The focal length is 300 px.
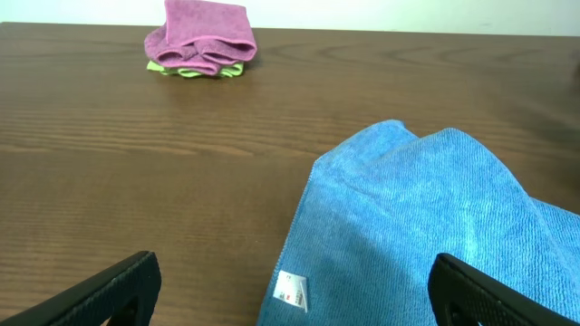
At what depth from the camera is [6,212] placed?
261mm

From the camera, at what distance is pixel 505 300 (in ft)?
0.21

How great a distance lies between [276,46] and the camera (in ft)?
1.66

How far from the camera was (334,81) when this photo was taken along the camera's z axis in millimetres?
429

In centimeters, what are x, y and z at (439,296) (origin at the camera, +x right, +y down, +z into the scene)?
(4.5, 4.1, 9.0)

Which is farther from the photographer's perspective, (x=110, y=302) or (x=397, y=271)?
(x=397, y=271)

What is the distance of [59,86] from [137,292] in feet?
1.48

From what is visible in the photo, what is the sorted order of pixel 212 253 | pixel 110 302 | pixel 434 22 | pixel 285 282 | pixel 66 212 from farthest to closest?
pixel 434 22 → pixel 66 212 → pixel 212 253 → pixel 285 282 → pixel 110 302

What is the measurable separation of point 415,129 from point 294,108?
15.1cm

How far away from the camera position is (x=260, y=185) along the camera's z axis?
0.29 m

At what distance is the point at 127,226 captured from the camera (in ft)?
0.83

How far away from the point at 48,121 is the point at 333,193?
35.1cm

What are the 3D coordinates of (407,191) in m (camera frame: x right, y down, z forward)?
(0.104, 0.025, 0.266)

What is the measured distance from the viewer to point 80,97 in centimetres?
38.8

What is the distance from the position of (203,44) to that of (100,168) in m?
0.21

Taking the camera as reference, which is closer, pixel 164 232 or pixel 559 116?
pixel 164 232

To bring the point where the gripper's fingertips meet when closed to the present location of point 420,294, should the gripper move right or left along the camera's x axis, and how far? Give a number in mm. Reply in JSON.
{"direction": "right", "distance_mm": 94}

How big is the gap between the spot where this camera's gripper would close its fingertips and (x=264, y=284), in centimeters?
14.1

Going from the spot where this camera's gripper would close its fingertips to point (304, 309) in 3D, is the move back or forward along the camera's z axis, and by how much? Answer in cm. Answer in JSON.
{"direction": "forward", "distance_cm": 11.6}

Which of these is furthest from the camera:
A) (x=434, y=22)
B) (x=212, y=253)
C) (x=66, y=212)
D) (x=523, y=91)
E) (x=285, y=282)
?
(x=434, y=22)

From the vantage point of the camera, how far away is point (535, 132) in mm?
357

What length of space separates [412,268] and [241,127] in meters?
0.23

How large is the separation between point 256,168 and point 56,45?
1.495ft

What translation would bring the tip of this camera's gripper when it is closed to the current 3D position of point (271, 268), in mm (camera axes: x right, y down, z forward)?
(-15, 49, 136)

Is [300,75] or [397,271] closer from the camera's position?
[397,271]

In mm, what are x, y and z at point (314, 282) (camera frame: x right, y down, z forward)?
(17, 90, 224)

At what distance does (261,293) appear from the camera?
218 mm
